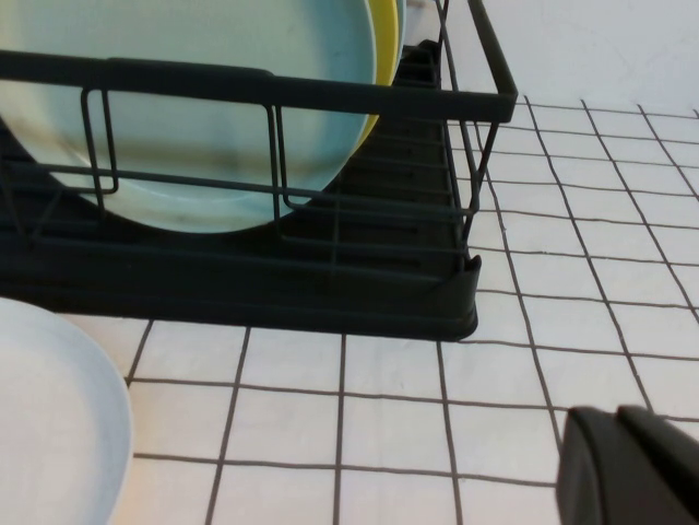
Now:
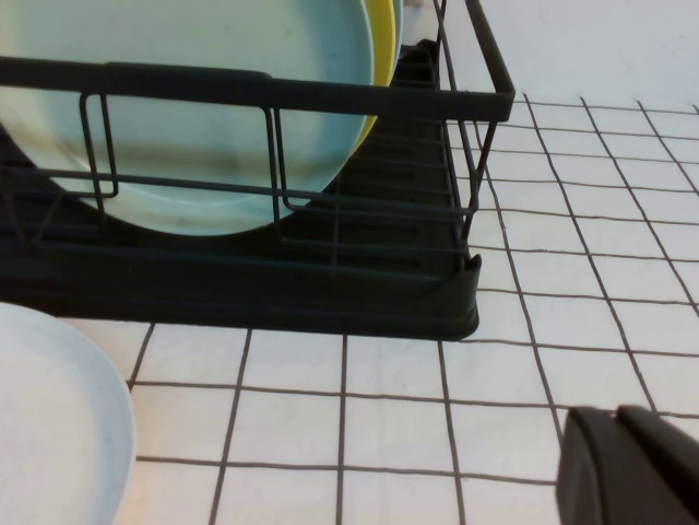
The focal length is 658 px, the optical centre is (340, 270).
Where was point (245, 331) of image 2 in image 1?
[243, 329]
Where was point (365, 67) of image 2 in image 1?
[367, 66]
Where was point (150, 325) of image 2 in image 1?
[148, 322]
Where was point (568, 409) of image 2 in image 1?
[567, 411]
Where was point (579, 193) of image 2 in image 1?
[579, 195]
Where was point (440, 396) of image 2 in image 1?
[438, 396]
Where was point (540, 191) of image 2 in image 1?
[540, 193]
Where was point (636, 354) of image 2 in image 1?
[634, 357]
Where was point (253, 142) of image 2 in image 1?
[254, 140]
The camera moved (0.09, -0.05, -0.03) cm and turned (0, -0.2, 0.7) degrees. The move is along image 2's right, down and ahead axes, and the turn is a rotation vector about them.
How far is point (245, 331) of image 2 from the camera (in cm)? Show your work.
In image 1: (243, 329)
Lens distortion: small
With the camera's turn undone = (243, 329) rotated by (0, 0.2, -0.7) degrees = (246, 330)
Parallax in x = 246 - 245 = 1 px, too small to triangulate
Depth ≈ 29.7 cm
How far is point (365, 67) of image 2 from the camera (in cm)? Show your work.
In image 1: (367, 66)
Lens distortion: small
With the camera's turn undone = (367, 66) rotated by (0, 0.2, -0.7) degrees = (367, 66)
Parallax in x = 367 - 365 = 2 px, too small to triangulate
Depth ≈ 29.8 cm
